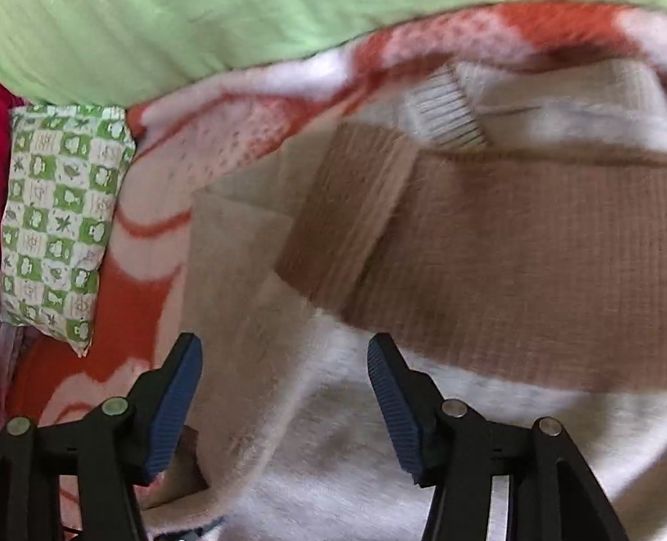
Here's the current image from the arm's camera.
3D dist the point at [420, 479] to the point at [25, 193]: 42.2 centimeters
direct distance the point at [417, 406]–the point at [412, 443]: 1.0 centimeters
the point at [25, 193] vs the point at [133, 459] nearer: The point at [133, 459]
true distance the point at [161, 530] to the point at [133, 459]: 10.7 centimeters
depth margin the point at [412, 443] over the point at [104, 455]: 2.2 centimeters
